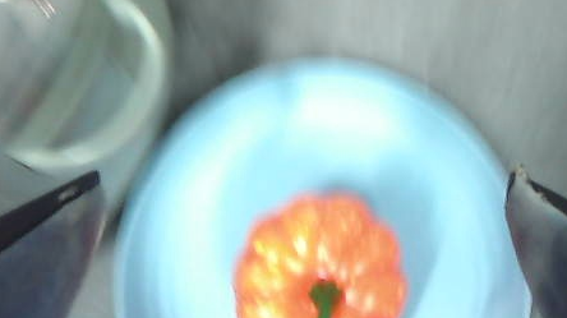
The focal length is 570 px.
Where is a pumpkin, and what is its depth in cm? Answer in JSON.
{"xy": [318, 270], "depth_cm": 24.5}
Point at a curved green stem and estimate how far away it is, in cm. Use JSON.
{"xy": [325, 294], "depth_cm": 24.1}
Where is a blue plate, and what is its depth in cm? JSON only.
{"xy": [290, 129], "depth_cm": 32.6}
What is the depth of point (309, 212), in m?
0.256
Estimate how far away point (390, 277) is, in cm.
24.6
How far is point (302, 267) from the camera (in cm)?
24.6
